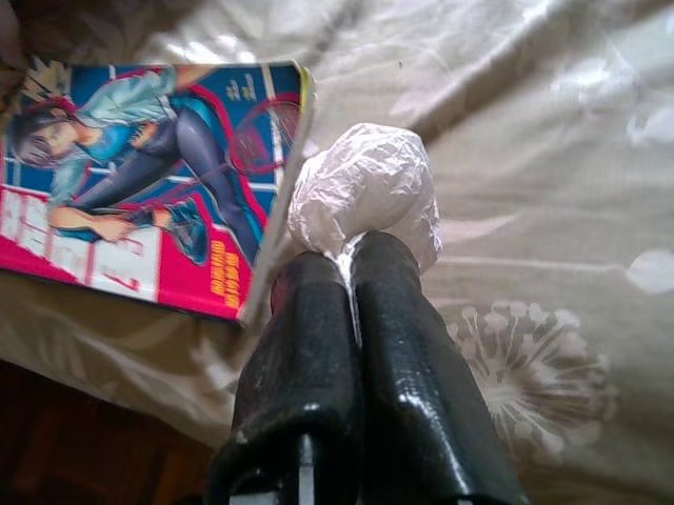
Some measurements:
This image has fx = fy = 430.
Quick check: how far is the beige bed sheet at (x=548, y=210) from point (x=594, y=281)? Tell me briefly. Just about 1.5 inches.
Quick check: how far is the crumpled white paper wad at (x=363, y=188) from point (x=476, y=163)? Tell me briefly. Just about 5.3 inches.
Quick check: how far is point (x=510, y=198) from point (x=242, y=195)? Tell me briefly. Just about 5.4 inches.
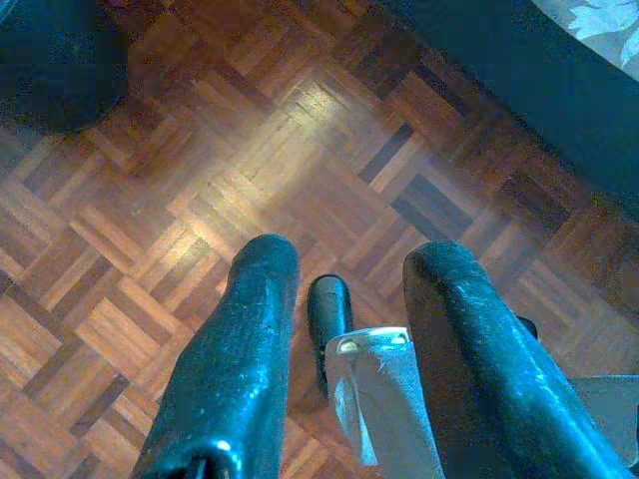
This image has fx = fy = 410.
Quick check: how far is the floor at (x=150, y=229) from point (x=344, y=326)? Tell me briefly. Just about 13.6 inches.
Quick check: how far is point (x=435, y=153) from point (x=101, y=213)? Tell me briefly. Just about 21.8 inches.
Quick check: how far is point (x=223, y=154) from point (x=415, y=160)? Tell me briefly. Just about 12.4 inches.
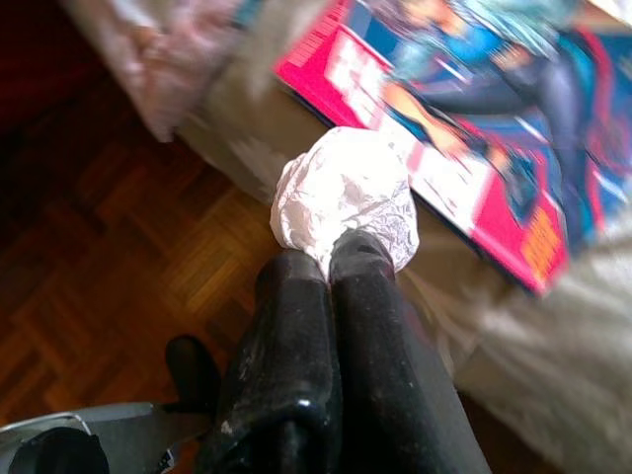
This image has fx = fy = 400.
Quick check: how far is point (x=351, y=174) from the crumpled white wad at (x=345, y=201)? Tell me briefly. Just about 0.3 inches.
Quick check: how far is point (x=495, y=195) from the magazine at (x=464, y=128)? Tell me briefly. Just about 1.6 inches.
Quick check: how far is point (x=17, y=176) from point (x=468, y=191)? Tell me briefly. Just about 37.9 inches.
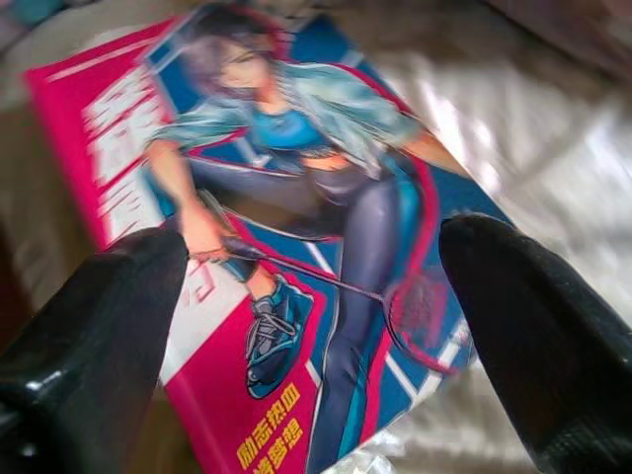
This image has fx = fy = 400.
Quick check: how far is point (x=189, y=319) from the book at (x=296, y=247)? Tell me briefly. Just about 1.7 inches.
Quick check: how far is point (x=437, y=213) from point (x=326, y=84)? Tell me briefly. Just about 2.8 inches.
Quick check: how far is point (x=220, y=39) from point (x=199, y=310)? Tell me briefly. Just about 4.7 inches.
